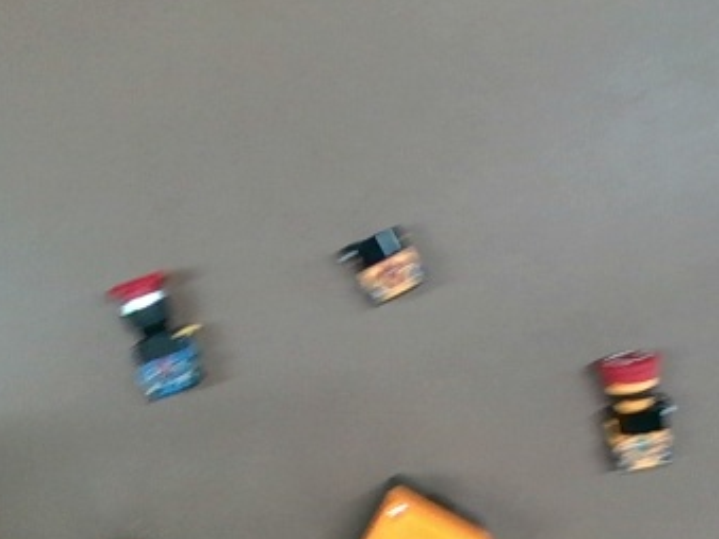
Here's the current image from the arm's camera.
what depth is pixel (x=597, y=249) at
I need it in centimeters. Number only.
53.9
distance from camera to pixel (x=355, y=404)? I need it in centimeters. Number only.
55.1
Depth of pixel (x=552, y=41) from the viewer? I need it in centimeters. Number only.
53.8
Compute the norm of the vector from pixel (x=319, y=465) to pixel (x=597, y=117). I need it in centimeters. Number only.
29.5
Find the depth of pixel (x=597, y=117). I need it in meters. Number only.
0.537
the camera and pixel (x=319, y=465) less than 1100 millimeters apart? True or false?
True
